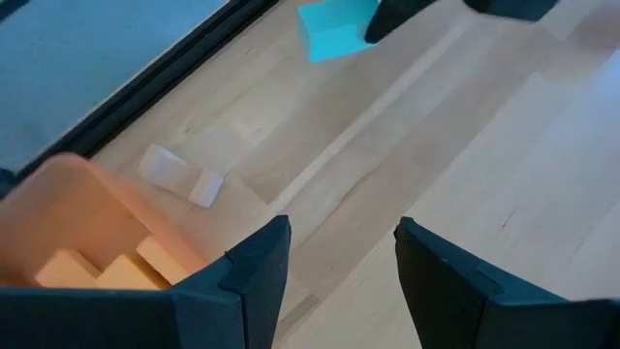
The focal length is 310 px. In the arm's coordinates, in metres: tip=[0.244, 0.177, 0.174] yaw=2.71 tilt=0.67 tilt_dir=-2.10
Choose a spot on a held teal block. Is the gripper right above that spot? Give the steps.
Held teal block: pixel (334, 30)
Going straight down, the gripper lands at: (309, 262)
Error right in the image ≈ 0.012 m
Error up in the image ≈ 0.164 m
Image right, in the arm's axes = (cos(yaw), sin(yaw)) = (cos(2.71), sin(2.71)) = (-0.908, 0.418)
Image up, in the arm's axes = (-sin(yaw), cos(yaw)) = (-0.418, -0.908)
Move = error right × image right + error up × image up = 0.012 × (-0.908, 0.418) + 0.164 × (-0.418, -0.908) = (-0.079, -0.144) m
Goal = tip + move = (0.244, 0.177) + (-0.079, -0.144) = (0.165, 0.033) m
Length of the move = √((-0.079)² + (-0.144)²) = 0.164 m
Lined up (within 0.02 m)? 0.164 ≥ 0.02, so no
